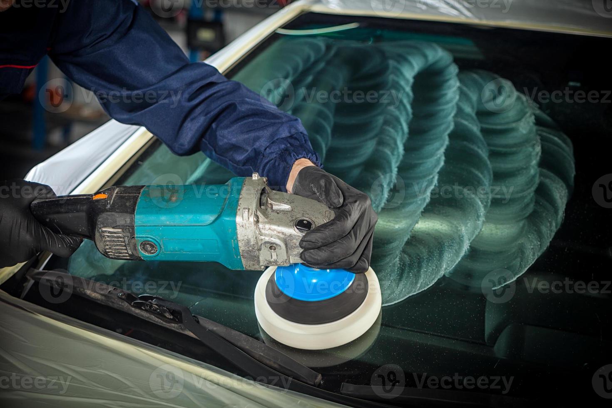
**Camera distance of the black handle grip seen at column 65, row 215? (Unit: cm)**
Close to 104.6 cm.

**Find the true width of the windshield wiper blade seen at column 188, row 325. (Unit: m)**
About 0.028 m across.

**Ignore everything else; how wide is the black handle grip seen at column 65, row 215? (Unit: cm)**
Close to 5.4 cm.

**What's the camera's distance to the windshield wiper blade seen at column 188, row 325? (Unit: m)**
0.989 m.

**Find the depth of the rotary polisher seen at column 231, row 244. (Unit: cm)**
The rotary polisher seen at column 231, row 244 sits about 99.8 cm away.

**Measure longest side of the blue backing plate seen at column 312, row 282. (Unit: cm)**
I'd guess 10.7 cm.

